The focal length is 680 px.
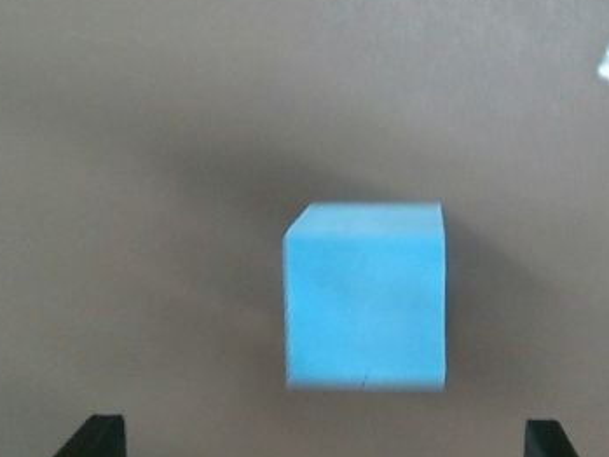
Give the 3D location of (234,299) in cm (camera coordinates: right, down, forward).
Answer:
(-3.3, 3.3, 33.5)

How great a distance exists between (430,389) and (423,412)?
0.012m

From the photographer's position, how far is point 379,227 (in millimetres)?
272

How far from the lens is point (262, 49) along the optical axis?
0.999 ft

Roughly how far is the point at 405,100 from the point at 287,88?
0.054 metres

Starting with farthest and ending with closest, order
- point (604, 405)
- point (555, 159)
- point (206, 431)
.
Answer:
point (206, 431) > point (604, 405) > point (555, 159)

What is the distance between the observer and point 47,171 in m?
0.335

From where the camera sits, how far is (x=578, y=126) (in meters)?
0.290

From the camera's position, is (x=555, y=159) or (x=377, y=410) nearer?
(x=555, y=159)

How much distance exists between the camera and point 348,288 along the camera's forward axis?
264mm

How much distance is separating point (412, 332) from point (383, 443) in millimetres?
102

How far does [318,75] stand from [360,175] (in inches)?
1.94

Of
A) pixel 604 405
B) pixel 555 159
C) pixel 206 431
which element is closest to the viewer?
pixel 555 159

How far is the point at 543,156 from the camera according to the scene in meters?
0.296

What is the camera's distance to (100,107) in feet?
1.060

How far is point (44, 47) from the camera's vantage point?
1.052 feet

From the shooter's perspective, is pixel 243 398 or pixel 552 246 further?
pixel 243 398

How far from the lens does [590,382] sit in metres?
0.317

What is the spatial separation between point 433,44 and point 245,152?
100 millimetres

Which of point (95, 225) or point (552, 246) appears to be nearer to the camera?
point (552, 246)

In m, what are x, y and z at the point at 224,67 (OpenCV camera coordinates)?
(-0.036, -0.074, 0.309)

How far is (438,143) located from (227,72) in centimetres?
10.2

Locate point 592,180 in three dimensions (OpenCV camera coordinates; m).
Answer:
(0.130, -0.022, 0.295)
